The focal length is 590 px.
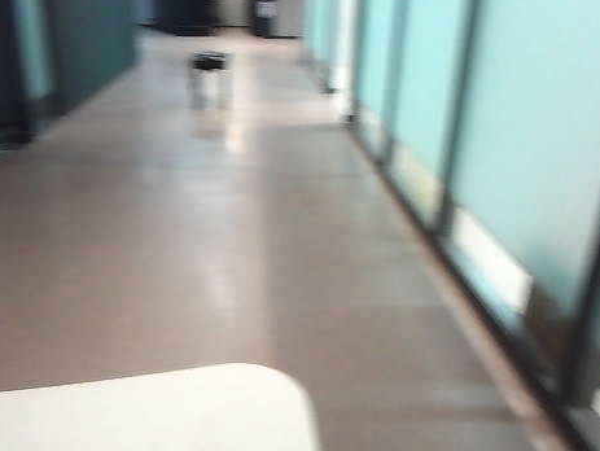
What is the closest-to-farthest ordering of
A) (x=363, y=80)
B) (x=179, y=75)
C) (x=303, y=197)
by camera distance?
(x=303, y=197)
(x=363, y=80)
(x=179, y=75)

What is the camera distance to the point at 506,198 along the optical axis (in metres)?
1.750

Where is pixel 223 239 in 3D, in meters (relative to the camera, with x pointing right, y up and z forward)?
(-0.306, -0.054, 2.345)

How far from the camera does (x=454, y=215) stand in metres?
2.233

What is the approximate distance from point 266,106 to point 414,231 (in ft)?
8.224

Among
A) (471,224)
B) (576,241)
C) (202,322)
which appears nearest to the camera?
(576,241)

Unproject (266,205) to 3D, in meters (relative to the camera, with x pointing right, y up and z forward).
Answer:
(-0.155, 0.092, 2.708)

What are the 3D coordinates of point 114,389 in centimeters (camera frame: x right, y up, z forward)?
(-12.4, -11.0, 38.6)

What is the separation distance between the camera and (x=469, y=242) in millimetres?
2134

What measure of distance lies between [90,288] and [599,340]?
59.01 inches

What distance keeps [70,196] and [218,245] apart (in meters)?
0.910

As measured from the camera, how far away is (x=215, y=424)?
1.168 ft

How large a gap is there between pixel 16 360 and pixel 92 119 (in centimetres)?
291.7

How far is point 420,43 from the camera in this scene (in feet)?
8.336

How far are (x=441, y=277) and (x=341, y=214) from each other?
66.0 centimetres

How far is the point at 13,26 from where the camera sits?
3.283 m

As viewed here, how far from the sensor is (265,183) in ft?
9.763

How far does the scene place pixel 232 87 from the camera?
526.4cm

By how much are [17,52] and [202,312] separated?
232.0 centimetres

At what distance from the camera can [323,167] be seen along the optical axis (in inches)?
127.96

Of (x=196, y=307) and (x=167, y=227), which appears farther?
(x=167, y=227)

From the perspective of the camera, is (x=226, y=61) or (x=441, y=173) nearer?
(x=441, y=173)
